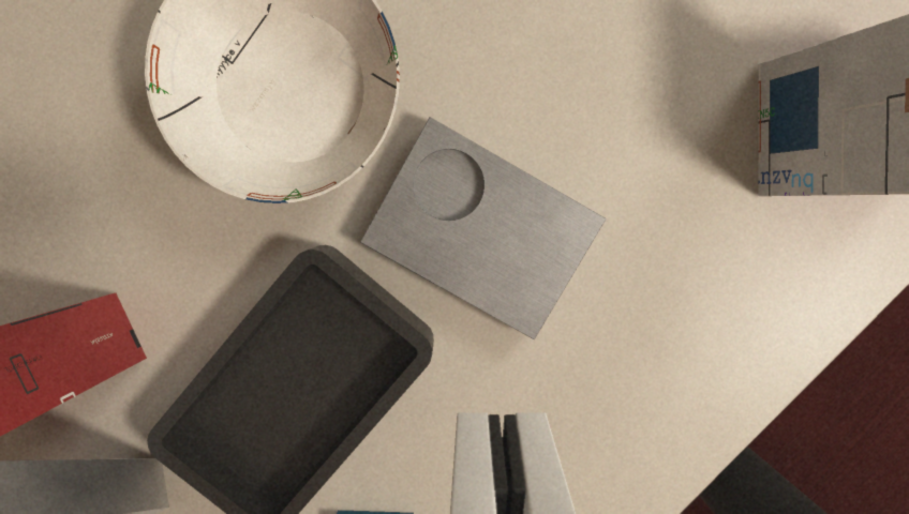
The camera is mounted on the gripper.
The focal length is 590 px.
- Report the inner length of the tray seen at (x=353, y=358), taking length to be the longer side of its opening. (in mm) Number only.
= 131
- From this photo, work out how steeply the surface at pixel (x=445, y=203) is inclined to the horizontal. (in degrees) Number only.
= 0
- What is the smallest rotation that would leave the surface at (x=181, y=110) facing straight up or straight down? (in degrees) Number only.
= 56
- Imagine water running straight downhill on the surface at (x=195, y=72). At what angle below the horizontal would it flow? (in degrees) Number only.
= 54
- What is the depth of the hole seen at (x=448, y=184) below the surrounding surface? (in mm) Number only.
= 7
